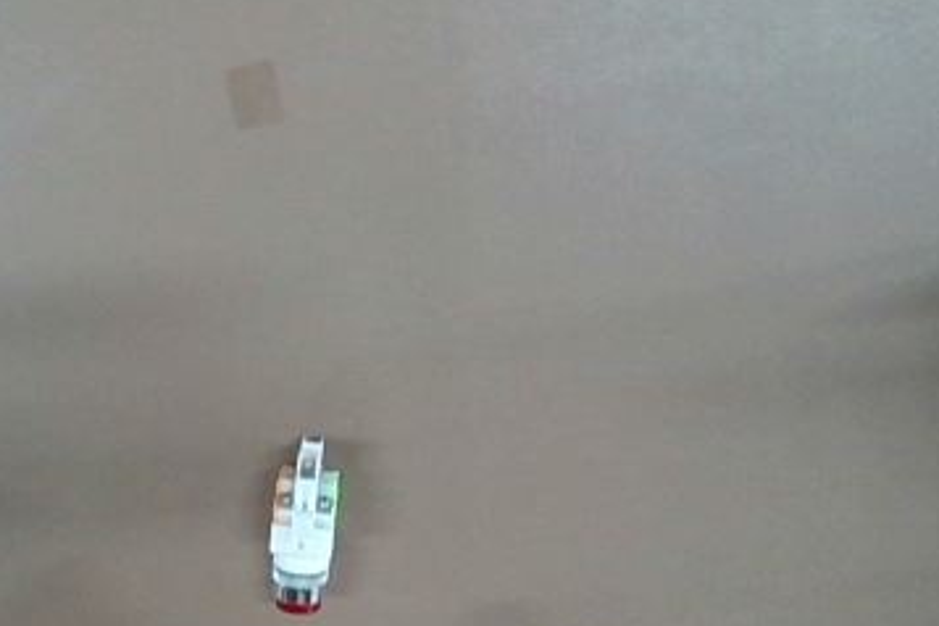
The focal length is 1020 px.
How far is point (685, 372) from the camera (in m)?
0.503
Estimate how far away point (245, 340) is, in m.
0.507
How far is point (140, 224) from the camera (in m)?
0.500
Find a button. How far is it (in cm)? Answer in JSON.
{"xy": [306, 532], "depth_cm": 48.5}
